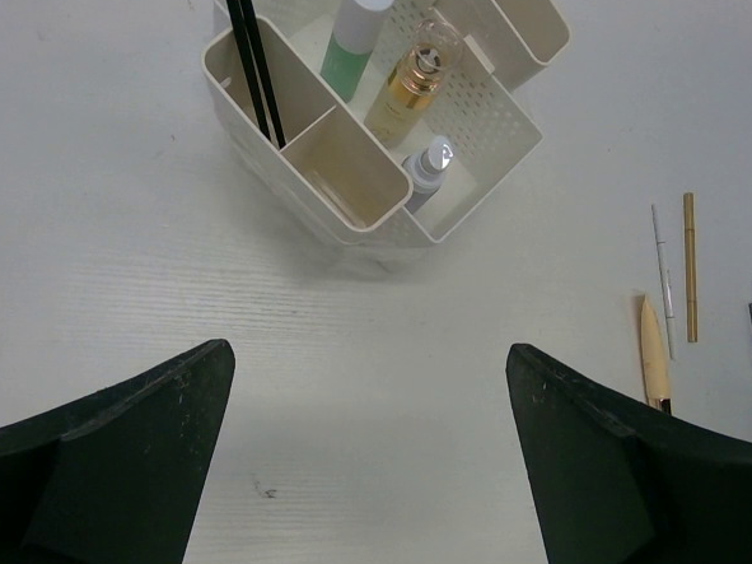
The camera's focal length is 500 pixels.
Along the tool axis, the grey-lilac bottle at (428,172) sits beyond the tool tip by 0.18 meters.
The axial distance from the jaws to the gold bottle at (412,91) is 0.24 meters.
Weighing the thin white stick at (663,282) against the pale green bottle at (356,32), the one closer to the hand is the pale green bottle.
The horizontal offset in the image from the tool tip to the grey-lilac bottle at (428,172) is 0.03 meters right.
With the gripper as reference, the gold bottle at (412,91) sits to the right.
